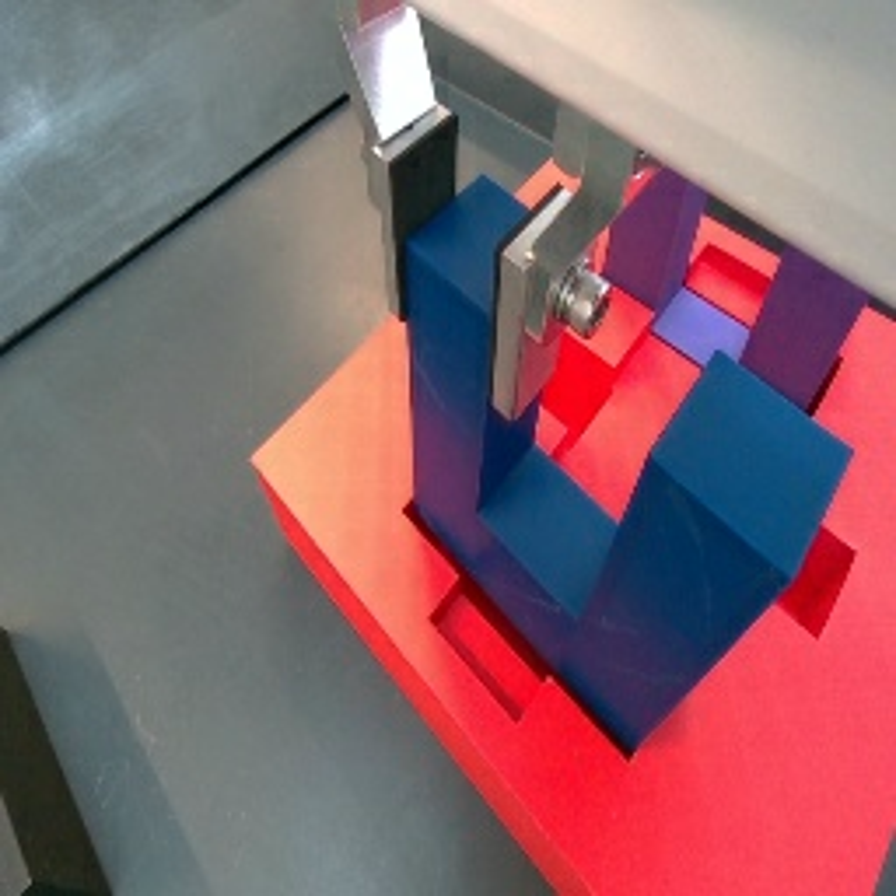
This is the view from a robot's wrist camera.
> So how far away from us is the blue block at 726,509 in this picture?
It's 10.7 cm away.
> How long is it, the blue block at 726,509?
Maybe 9.7 cm.
